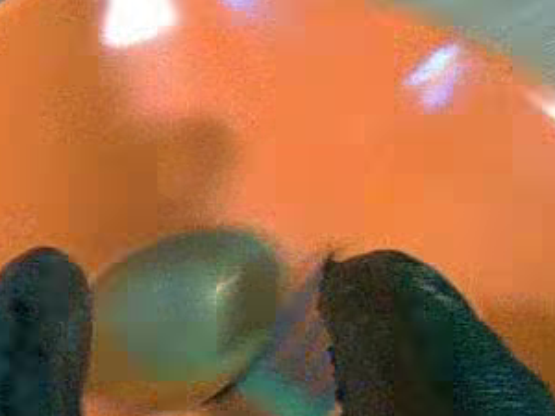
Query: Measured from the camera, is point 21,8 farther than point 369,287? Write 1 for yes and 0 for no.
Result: 1
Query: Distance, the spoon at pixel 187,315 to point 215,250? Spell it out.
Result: two centimetres
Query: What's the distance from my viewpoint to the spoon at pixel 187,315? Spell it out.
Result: eighteen centimetres
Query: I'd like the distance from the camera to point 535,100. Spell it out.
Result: eighteen centimetres
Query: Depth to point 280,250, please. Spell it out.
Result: nineteen centimetres
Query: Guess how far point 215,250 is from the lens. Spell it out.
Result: nineteen centimetres
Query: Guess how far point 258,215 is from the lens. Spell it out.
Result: nineteen centimetres
